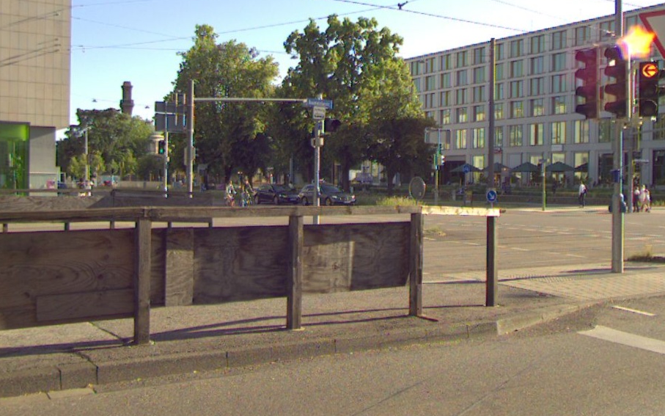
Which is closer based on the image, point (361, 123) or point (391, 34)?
point (361, 123)

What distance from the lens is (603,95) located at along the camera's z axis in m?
12.1

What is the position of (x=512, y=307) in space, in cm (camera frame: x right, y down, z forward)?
(185, 99, 767)

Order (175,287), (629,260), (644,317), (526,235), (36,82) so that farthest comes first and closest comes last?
(36,82)
(526,235)
(629,260)
(644,317)
(175,287)

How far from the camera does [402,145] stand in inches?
2394

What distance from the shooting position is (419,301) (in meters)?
7.83

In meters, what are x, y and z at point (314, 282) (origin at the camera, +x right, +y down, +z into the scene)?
(-0.18, 0.66, 6.69)

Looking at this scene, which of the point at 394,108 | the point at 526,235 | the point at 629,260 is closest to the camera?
the point at 629,260

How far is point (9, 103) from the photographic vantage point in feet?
120

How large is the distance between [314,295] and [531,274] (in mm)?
3884

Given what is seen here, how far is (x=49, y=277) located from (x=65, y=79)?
35.7m

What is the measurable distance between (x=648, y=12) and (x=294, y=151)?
6147cm

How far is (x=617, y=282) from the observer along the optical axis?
10035 mm

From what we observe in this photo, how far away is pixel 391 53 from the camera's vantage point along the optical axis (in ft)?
222

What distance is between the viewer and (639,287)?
9.88 metres

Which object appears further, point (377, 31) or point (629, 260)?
point (377, 31)

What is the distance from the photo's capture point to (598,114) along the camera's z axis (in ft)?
37.8

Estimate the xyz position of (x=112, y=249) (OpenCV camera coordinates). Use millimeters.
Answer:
(-1733, 307, 5600)

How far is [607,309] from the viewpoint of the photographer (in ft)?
27.3

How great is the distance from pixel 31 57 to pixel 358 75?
34.9m

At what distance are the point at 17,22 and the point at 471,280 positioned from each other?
33986mm

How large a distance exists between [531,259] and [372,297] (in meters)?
5.82

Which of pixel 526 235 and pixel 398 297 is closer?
pixel 398 297
